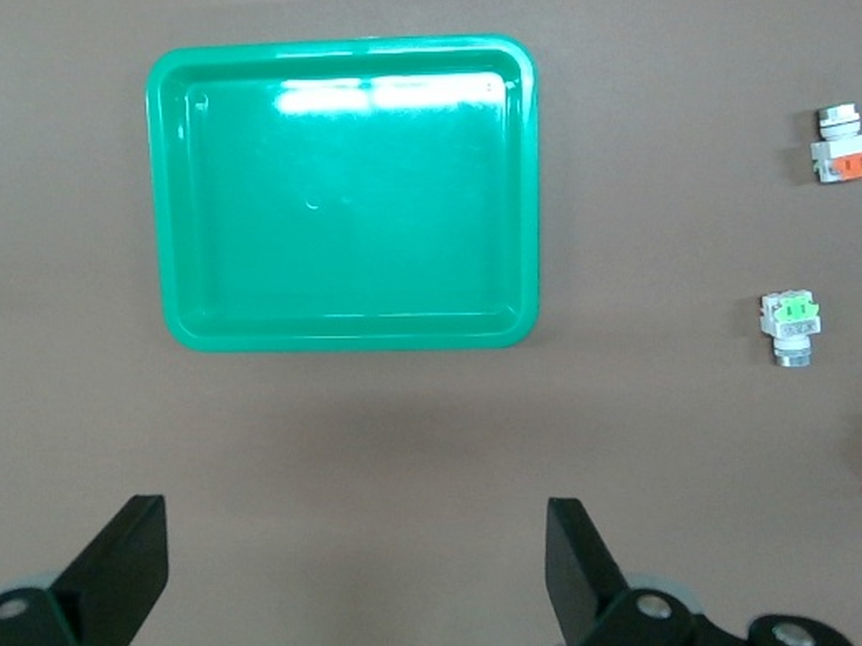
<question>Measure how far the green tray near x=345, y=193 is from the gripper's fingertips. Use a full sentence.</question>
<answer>The green tray near x=345, y=193 sits 433 millimetres from the gripper's fingertips.</answer>
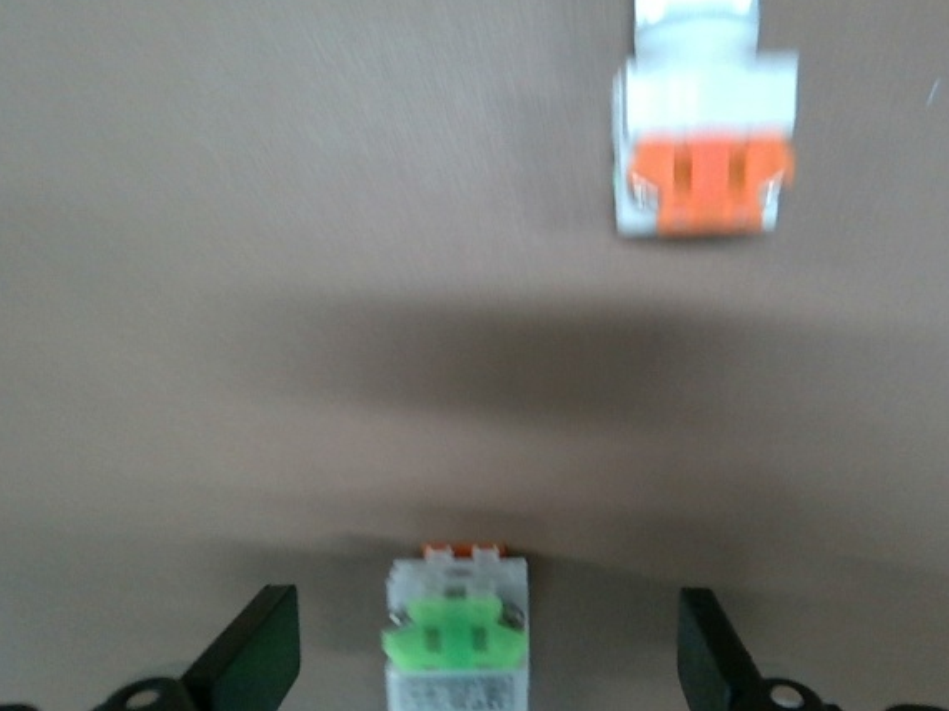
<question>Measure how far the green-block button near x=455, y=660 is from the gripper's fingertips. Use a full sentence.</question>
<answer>The green-block button near x=455, y=660 sits 18 millimetres from the gripper's fingertips.</answer>
